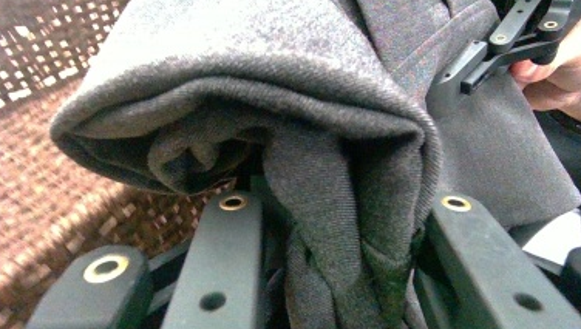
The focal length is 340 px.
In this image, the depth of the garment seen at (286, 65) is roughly 2.2in.
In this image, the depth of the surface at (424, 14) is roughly 5.5in.
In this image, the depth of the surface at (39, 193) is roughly 10.7in.
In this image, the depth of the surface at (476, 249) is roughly 2.3in.
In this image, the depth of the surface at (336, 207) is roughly 2.7in.
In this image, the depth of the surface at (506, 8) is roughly 7.3in.
